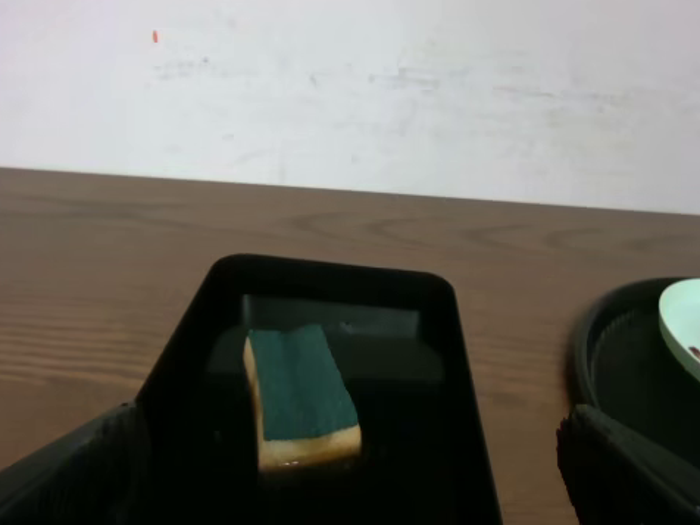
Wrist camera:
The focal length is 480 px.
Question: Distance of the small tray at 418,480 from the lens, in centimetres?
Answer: 26.8 centimetres

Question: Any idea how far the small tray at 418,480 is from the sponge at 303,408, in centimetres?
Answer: 7.6 centimetres

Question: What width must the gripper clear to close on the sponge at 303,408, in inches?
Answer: 2.1 inches

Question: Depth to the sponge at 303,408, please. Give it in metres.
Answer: 0.268 metres

